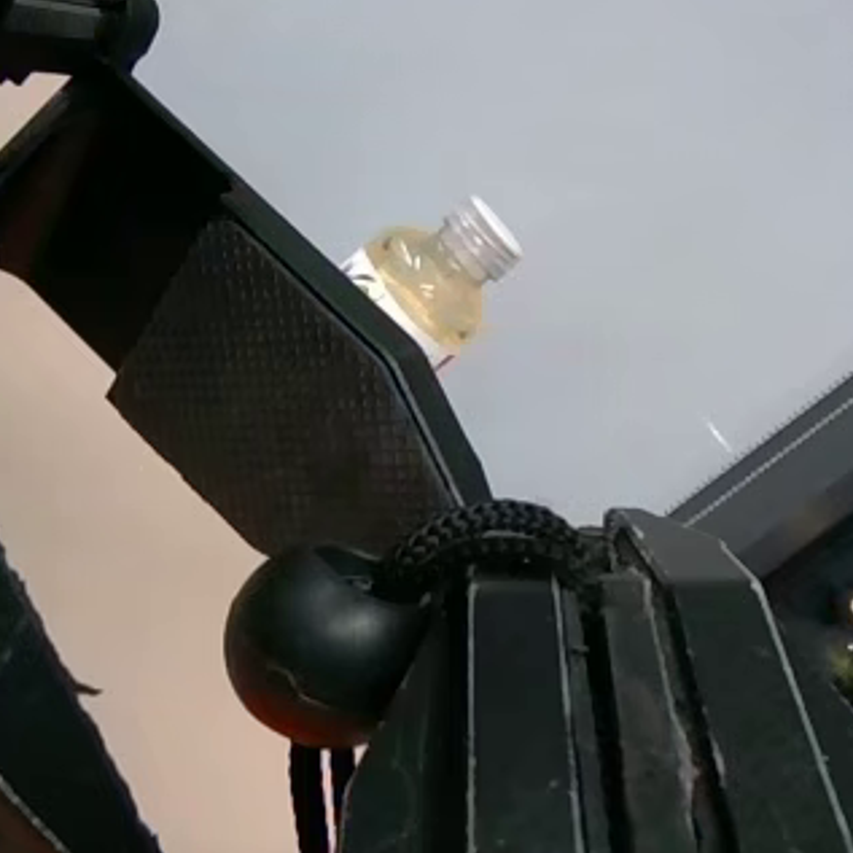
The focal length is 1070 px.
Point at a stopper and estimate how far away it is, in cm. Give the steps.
Pixel: (308, 647)
Endpoints: (271, 728), (364, 555)
Apparent span = √((364 - 271)² + (728 - 555)²) = 196 px
Actual span ≈ 1.5 cm
Distance = focal length · actual span / apparent span = 1070 · 1.5 / 196 = 8.2 cm
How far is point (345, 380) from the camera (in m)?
0.111
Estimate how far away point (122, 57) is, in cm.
13.1
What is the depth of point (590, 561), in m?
0.086
